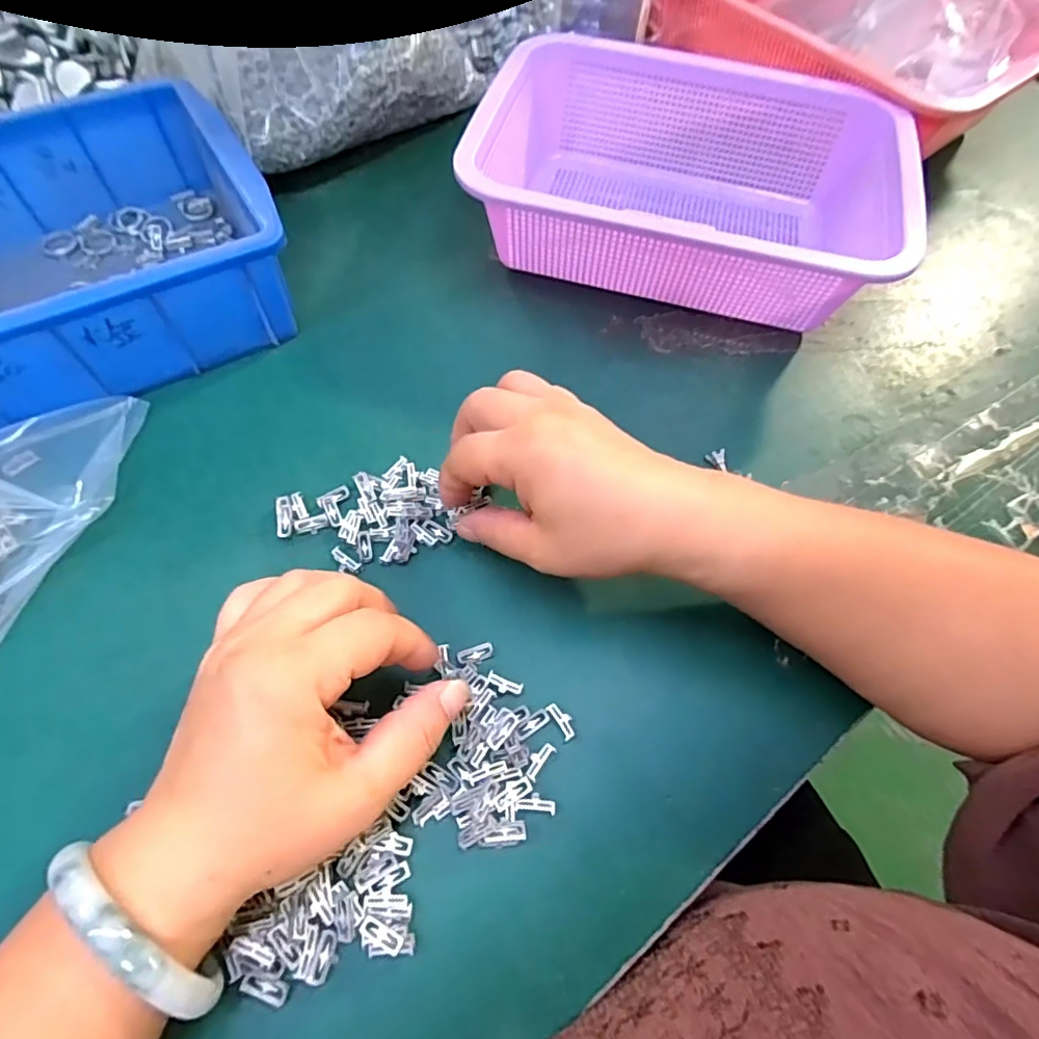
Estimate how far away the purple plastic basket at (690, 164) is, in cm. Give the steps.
Edges: (455, 149), (926, 250)
Actual size ≈ 32.0 cm
Size in pixels = √((926 - 455)² + (250 - 149)²) = 482 px
Focal length ≈ 580 px
Depth = focal length · actual size / size in pixels = 580 · 32.0 / 482 = 38.5 cm
